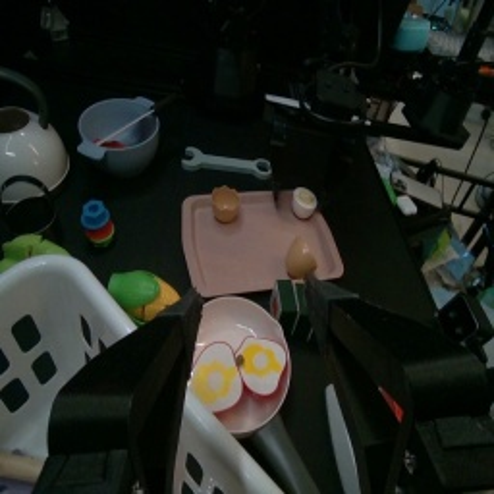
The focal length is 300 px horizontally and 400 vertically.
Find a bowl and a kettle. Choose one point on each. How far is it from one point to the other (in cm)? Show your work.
Bowl: pixel (130, 153), depth ≈ 45.5 cm
Kettle: pixel (29, 147), depth ≈ 41.8 cm
Offset across the image ≈ 12.7 cm
Depth offset = 45.5 - 41.8 = 3.7 cm
Total distance = sqrt(offset across the image^2 + depth offset^2) = sqrt(12.7^2 + 3.7^2) = 13.2 cm
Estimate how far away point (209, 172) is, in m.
0.528
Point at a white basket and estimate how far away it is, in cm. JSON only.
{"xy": [54, 317], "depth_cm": 26.1}
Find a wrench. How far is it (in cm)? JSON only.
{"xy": [193, 159], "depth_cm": 53.0}
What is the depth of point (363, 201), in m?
0.544
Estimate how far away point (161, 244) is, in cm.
42.7
